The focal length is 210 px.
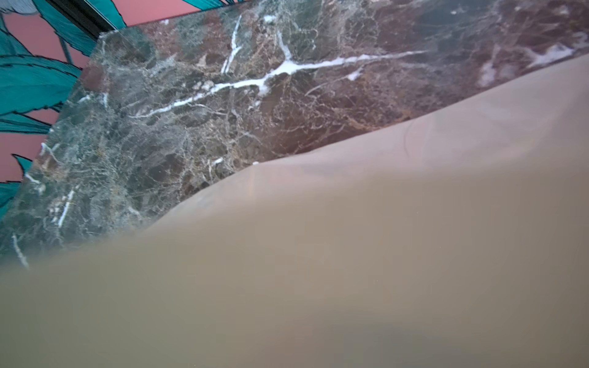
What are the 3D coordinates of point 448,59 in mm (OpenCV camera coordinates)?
(102, -78, 133)

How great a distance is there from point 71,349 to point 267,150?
0.219 metres

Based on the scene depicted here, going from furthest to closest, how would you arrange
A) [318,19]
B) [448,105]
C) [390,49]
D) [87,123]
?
[87,123]
[318,19]
[390,49]
[448,105]

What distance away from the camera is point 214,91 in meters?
0.202

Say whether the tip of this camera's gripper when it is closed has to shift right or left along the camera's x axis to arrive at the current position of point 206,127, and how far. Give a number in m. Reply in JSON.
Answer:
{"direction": "left", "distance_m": 0.080}

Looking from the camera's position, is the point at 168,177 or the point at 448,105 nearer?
the point at 448,105

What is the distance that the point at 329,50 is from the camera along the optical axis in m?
0.168

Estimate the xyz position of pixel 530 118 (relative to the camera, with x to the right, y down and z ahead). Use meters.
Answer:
(0.127, -0.035, 0.110)

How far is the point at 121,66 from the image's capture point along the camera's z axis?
0.282 meters

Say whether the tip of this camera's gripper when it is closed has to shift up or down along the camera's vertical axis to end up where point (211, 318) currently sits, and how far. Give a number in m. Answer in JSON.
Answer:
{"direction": "down", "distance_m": 0.031}

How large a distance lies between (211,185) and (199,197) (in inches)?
0.53

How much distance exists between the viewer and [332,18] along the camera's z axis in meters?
0.177

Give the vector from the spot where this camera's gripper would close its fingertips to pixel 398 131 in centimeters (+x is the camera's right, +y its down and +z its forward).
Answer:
(6.8, -8.5, 3.6)

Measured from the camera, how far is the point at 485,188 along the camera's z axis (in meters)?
0.108

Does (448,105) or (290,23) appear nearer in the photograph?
(448,105)

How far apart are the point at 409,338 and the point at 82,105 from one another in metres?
0.427

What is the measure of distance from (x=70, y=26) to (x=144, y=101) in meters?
0.278

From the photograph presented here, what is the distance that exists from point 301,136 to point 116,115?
0.805ft

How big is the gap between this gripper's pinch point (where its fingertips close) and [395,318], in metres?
0.054

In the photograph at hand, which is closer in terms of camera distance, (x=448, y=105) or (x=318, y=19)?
(x=448, y=105)

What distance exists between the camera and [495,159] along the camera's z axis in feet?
0.359

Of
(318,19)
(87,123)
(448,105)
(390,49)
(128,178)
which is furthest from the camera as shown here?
(87,123)

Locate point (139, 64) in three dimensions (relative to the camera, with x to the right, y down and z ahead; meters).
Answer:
(-0.198, -0.151, 0.267)

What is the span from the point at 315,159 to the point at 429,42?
10.8 cm

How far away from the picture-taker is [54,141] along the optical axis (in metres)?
0.284

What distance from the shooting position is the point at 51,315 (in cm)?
18.7

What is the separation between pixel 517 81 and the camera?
0.117 meters
